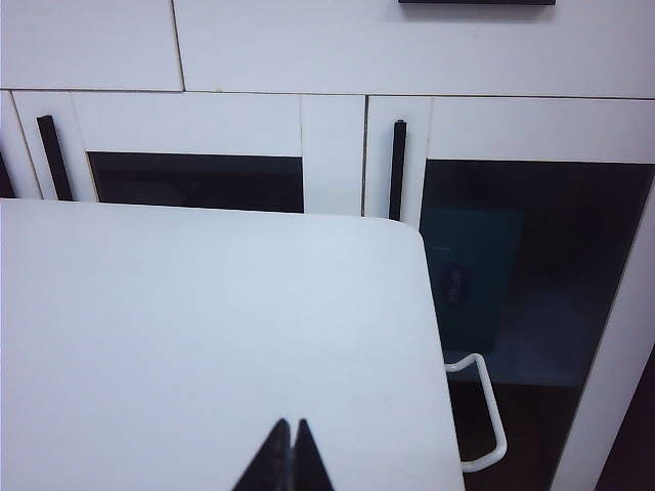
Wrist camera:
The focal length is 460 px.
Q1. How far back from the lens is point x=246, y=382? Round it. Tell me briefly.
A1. Somewhere near 28 cm.

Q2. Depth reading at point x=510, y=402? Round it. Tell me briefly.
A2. Its depth is about 76 cm.

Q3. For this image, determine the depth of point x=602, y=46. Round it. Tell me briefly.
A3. The camera is 47 cm from point x=602, y=46.

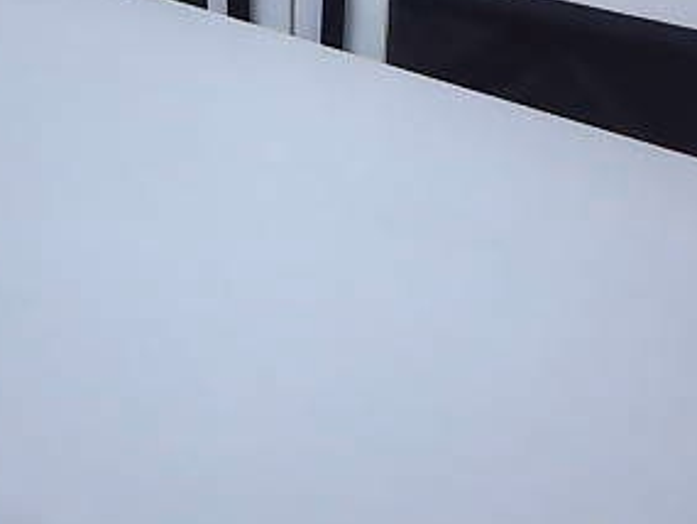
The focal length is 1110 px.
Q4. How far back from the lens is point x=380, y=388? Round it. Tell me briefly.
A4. Somewhere near 45 cm.

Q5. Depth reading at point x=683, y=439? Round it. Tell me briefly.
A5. Its depth is about 44 cm.

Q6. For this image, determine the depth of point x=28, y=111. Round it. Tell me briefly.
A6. The camera is 61 cm from point x=28, y=111.

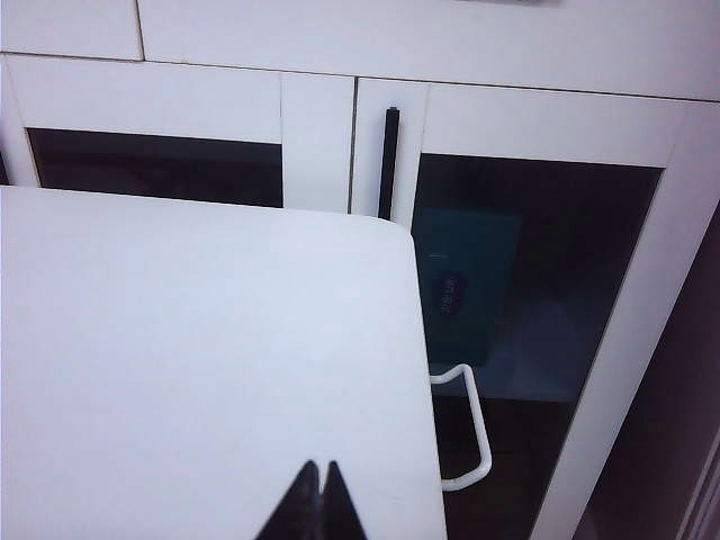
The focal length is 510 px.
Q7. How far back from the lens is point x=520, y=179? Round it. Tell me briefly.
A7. Somewhere near 56 cm.

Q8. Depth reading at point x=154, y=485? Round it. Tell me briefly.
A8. Its depth is about 23 cm.

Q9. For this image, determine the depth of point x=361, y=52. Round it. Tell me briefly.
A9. The camera is 48 cm from point x=361, y=52.

